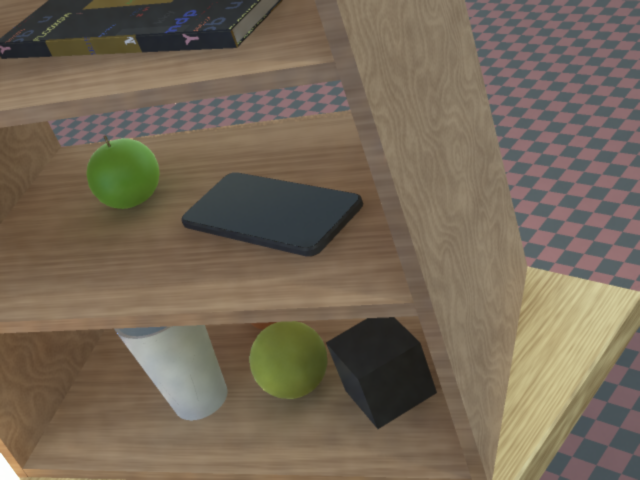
- Camera-to-phone near <273, 213> range?
- 0.765 m
- depth from camera for the block near <382, 368>
- 0.788 m
- For this image, determine the depth of the ball near <288, 359>.
- 0.831 m
